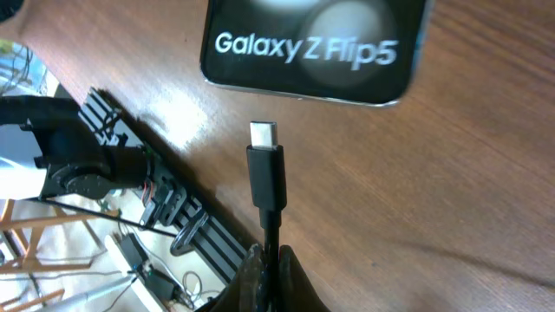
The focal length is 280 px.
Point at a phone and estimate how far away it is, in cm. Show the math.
Pixel: (330, 50)
Edges: (201, 53), (420, 53)
Apparent size = 420 - 201 = 219 px
Physical size ≈ 7.0 cm
Distance = focal length × physical size / apparent size = 280 × 7.0 / 219 = 8.9 cm
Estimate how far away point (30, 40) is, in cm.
64.3
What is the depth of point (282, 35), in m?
0.089
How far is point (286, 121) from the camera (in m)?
0.355
